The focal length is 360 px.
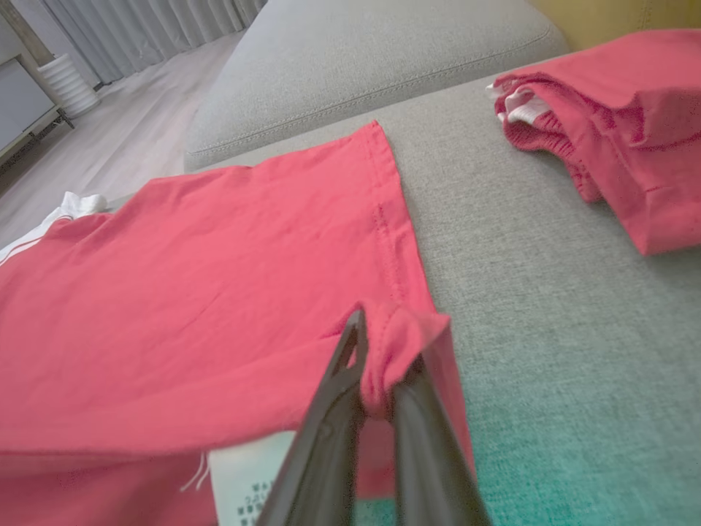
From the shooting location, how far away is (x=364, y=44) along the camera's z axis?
0.508 metres

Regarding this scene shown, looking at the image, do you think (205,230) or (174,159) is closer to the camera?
(205,230)

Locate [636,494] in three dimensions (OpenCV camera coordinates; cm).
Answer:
(7.8, 6.3, 8.6)

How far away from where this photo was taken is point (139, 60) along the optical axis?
3.379 meters

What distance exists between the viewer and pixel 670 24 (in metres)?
0.362

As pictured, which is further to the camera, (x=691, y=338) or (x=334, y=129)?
(x=334, y=129)

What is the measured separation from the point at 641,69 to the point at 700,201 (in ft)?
0.175

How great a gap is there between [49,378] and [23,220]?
76.70 inches

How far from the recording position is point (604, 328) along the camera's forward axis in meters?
0.118

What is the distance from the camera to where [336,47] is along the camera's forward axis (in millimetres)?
528

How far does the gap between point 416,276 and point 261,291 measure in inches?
2.96

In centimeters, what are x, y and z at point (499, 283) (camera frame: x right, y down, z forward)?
(6.1, 0.8, 14.3)

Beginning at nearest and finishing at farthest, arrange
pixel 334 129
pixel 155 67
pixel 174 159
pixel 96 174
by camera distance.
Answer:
1. pixel 334 129
2. pixel 174 159
3. pixel 96 174
4. pixel 155 67

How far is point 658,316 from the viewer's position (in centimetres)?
11.5

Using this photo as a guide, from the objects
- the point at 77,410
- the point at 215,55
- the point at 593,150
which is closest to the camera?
the point at 593,150

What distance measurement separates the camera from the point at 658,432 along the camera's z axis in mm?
94

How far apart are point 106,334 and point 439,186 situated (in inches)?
7.56

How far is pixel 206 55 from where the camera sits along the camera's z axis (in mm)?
2870

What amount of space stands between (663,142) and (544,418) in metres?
0.100

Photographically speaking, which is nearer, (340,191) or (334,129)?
(340,191)

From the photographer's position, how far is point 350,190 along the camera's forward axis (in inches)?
8.45

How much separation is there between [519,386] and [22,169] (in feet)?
10.040

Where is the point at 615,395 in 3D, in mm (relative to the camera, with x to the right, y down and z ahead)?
(83, 41, 103)
